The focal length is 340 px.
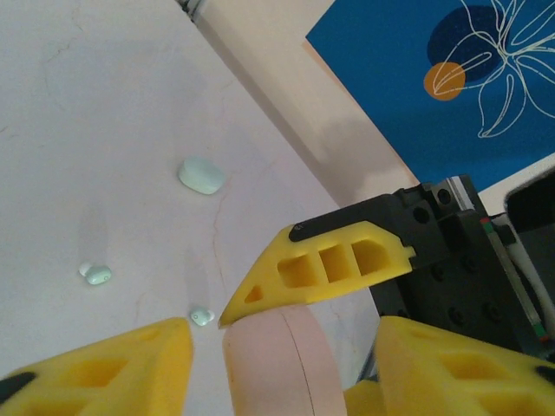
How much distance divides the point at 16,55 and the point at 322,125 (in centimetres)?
49.3

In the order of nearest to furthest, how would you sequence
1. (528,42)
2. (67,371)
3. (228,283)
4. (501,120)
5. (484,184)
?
(67,371) < (228,283) < (528,42) < (501,120) < (484,184)

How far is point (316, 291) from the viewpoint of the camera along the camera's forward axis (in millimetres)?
107

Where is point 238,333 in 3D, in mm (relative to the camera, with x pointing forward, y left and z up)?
(99, 11, -37)

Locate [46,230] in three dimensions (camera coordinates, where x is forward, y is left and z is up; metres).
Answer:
(0.319, 0.219, -0.023)

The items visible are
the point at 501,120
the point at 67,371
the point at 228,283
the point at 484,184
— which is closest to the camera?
the point at 67,371

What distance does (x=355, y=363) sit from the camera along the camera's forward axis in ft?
1.564

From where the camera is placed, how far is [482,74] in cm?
52.5

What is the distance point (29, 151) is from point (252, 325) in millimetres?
361

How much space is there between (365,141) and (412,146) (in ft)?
0.285

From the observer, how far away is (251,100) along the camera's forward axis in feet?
2.144

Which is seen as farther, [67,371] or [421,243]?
[421,243]

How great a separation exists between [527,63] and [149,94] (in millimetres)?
554

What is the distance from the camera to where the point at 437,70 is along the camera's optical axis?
55.4cm

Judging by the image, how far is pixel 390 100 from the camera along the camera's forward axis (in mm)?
607

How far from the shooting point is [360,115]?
64.5 cm

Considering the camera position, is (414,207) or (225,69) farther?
(225,69)

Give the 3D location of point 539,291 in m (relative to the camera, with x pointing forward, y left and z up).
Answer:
(0.114, -0.088, -0.029)

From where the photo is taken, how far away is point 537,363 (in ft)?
0.214

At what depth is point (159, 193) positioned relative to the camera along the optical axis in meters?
0.418

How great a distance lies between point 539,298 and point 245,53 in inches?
28.14

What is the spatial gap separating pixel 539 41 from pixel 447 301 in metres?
0.543
